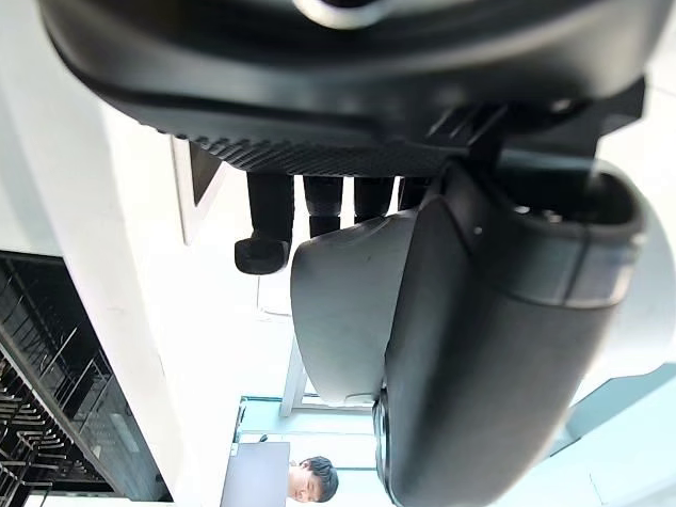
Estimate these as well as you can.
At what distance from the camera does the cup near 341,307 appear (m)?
Roughly 0.105 meters from the viewpoint.
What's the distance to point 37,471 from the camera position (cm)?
Depth: 53.3 centimeters.
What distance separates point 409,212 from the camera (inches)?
Somewhere near 4.3 inches.
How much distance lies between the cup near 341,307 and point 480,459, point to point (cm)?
roughly 5.7 centimeters
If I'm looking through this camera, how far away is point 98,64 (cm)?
Point 98,64 sits about 4.6 centimeters away.
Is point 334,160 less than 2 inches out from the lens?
No
